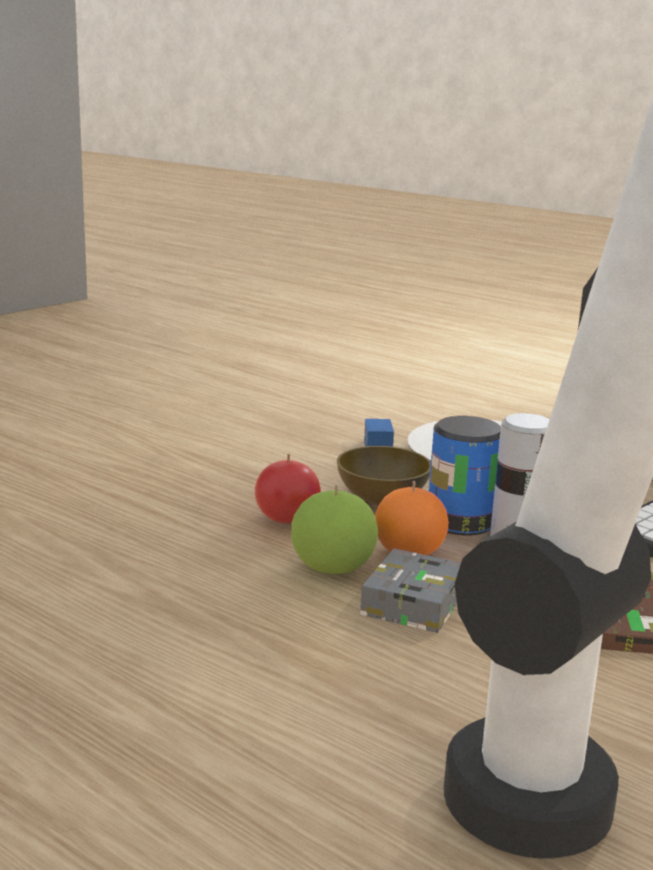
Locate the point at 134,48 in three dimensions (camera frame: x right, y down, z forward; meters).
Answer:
(-0.839, -1.691, 4.619)

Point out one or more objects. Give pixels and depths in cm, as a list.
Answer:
- block [378, 432]: 130.6 cm
- can [465, 471]: 107.2 cm

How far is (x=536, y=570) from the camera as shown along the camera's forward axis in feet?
1.971

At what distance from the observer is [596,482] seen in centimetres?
58.2

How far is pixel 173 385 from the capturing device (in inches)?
61.27

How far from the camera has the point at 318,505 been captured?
3.221 ft

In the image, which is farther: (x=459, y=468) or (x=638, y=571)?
(x=459, y=468)

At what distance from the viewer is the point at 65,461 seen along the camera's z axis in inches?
49.40

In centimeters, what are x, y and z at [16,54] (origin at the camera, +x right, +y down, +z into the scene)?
(-53.1, -65.2, 181.0)

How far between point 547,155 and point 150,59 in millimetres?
1951

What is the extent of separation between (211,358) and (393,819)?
43.54 inches

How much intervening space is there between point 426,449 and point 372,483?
0.631ft

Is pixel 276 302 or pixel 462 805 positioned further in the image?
pixel 276 302

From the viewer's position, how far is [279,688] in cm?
82.3

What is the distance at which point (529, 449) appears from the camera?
102.4 centimetres

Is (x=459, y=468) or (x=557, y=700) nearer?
(x=557, y=700)

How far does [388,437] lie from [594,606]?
71.8 centimetres

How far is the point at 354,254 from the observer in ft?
8.665
